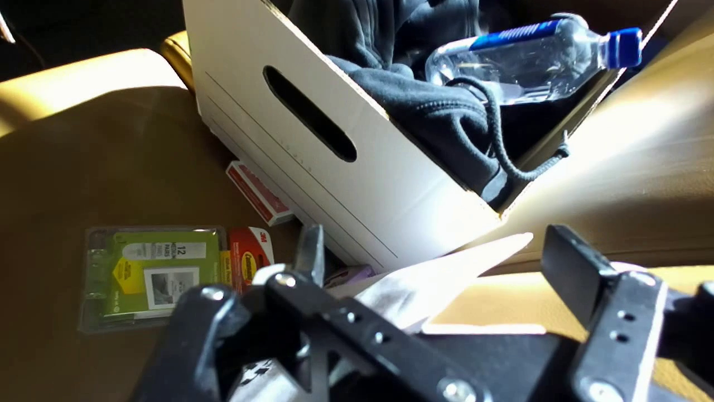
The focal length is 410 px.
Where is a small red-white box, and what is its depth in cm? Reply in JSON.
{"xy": [260, 192], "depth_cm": 48.9}
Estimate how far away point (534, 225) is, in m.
0.296
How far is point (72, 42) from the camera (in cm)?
115.4
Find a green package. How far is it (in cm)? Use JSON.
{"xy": [162, 273], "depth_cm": 38.2}
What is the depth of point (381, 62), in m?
0.348
